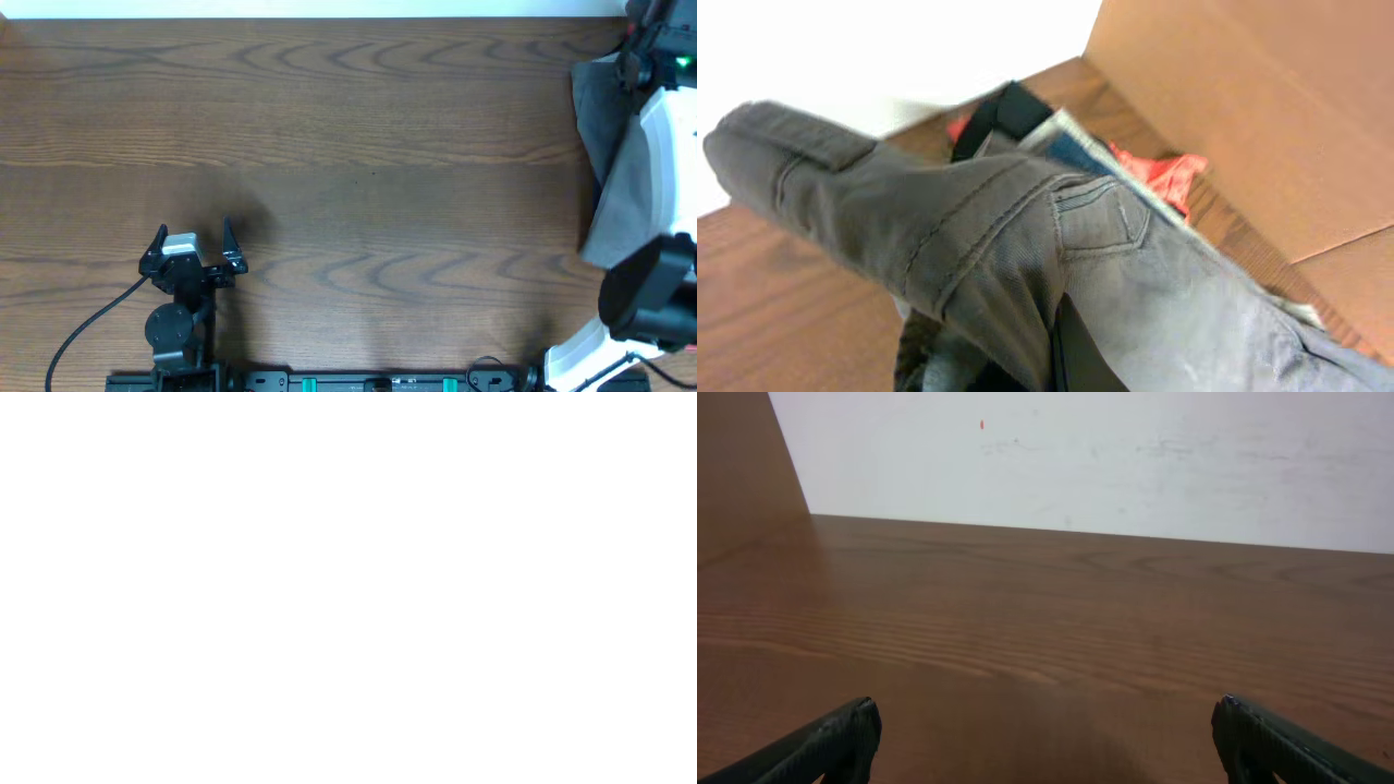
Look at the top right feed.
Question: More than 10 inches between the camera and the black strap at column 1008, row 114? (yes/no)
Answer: Yes.

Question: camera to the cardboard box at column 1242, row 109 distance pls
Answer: It's about 15.5 inches away.

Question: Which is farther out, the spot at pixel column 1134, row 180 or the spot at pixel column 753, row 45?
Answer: I think the spot at pixel column 1134, row 180.

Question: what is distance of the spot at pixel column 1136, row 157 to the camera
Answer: Roughly 18.8 inches from the viewpoint.

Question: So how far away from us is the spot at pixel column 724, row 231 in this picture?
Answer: It's 13.1 inches away.

